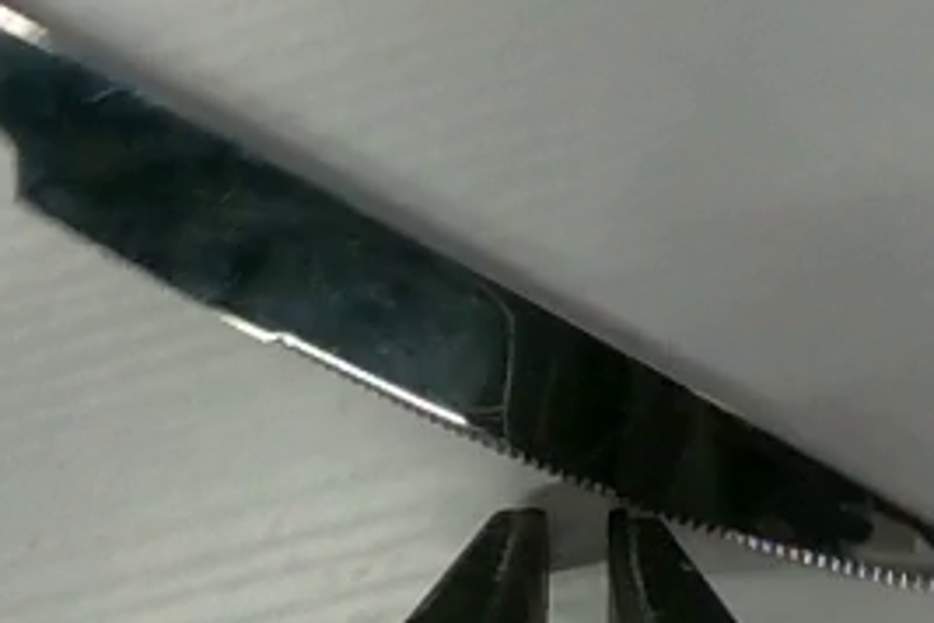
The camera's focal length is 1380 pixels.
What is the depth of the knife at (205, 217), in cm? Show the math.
Actual span ~ 1.7 cm
Opposite edges: (167, 284), (245, 148)
Apparent span = sqrt((245 - 167)**2 + (284 - 148)**2) = 157 px
Depth = focal length * actual span / apparent span = 1380 * 1.7 / 157 = 14.9 cm
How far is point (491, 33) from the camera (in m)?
0.132
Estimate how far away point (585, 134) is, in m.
0.135
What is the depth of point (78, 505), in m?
0.154
